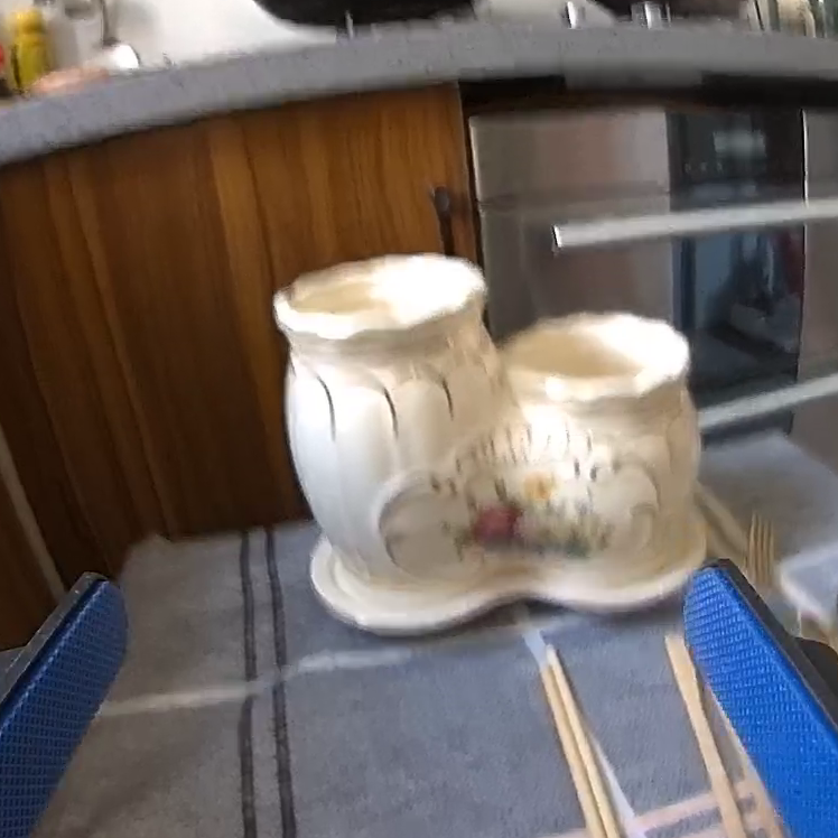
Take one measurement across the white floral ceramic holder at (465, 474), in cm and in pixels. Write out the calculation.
True span ≈ 16.6 cm
Opposite edges: (293, 456), (695, 414)
Span in the image = √((695 - 293)² + (456 - 414)²) = 404 px
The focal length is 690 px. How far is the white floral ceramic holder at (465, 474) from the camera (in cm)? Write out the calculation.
Depth = focal length · true span / span in the image = 690 · 16.6 / 404 = 28.4 cm
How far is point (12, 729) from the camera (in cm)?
6.8
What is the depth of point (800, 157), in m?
0.646
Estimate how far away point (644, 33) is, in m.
0.541
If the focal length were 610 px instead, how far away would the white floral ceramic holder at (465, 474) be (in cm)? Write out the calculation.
Depth = focal length · true span / span in the image = 610 · 16.6 / 404 = 25.1 cm
